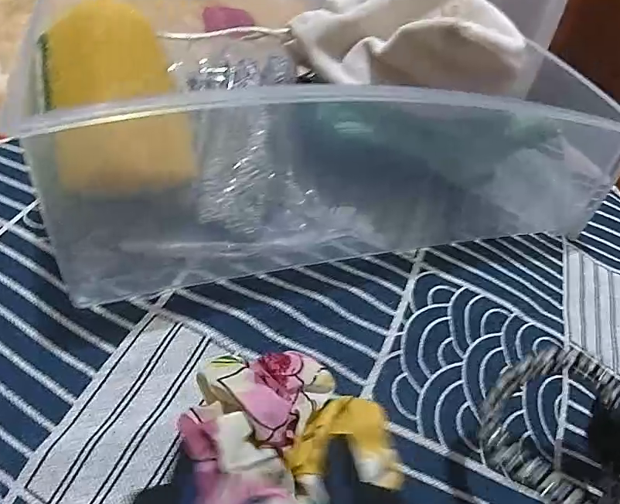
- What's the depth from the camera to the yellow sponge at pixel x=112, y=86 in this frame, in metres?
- 0.13 metres
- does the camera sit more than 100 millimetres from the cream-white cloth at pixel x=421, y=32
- yes
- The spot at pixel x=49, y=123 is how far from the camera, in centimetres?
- 9 centimetres
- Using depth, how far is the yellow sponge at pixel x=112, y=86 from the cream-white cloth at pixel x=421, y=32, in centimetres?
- 10 centimetres
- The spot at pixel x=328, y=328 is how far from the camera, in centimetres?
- 16 centimetres
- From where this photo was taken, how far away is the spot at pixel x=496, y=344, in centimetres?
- 17 centimetres
